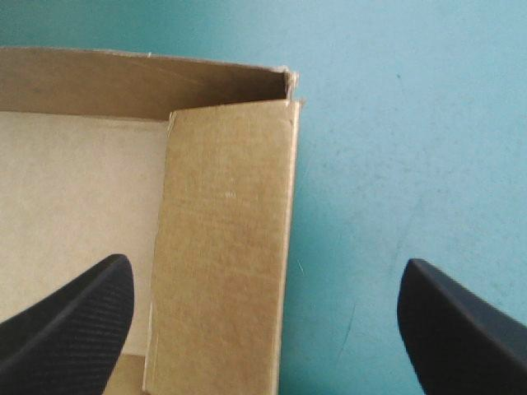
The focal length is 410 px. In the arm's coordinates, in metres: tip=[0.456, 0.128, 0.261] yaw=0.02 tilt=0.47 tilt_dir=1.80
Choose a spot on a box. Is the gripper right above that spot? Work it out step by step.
Box: at (156, 160)
Where the gripper would land: (288, 247)
Gap right in the image ≈ -0.100 m
Gap up in the image ≈ 0.062 m
Image right, in the arm's axes = (cos(yaw), sin(yaw)) = (cos(0.02), sin(0.02)) = (1.000, 0.020)
Image up, in the arm's axes = (-sin(yaw), cos(yaw)) = (-0.020, 1.000)
Move = gap right × image right + gap up × image up = -0.100 × (1.000, 0.020) + 0.062 × (-0.020, 1.000) = (-0.101, 0.060) m
New position = tip + move = (0.456, 0.128) + (-0.101, 0.060) = (0.355, 0.188) m
Length of the move = √((-0.101)² + 0.060²) = 0.117 m
Lined up (within 0.02 m)? 0.117 ≥ 0.02, so no
